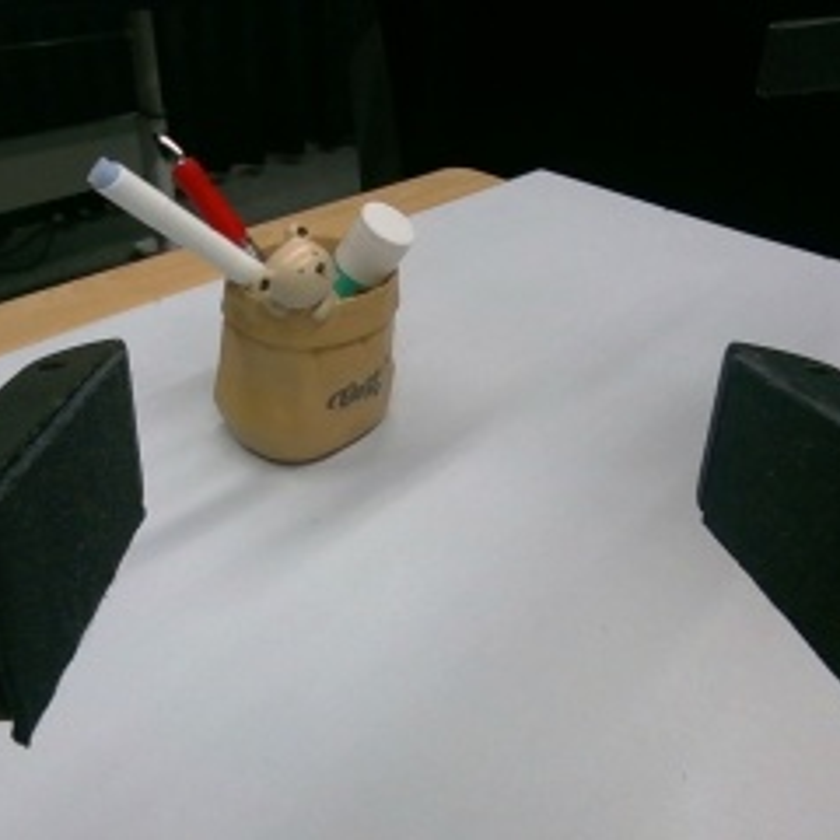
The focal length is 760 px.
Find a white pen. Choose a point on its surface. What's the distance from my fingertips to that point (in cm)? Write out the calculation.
Where the fingertips would meet: at (401, 387), depth ≈ 10.8 cm
White pen: at (117, 183), depth ≈ 27.4 cm
Forward = object depth - fingertip depth = 27.4 - 10.8 = 16.6 cm
Right of the fingertips ≈ -9.5 cm
Down from the fingertips ≈ -8.1 cm
Total distance = √(forward² + right² + down²) = √(16.6² + (-9.5)² + (-8.1)²) = 20.8 cm
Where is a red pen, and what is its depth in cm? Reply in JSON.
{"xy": [190, 176], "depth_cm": 30.7}
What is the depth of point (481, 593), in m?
0.286
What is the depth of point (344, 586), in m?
0.288
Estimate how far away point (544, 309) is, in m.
0.471
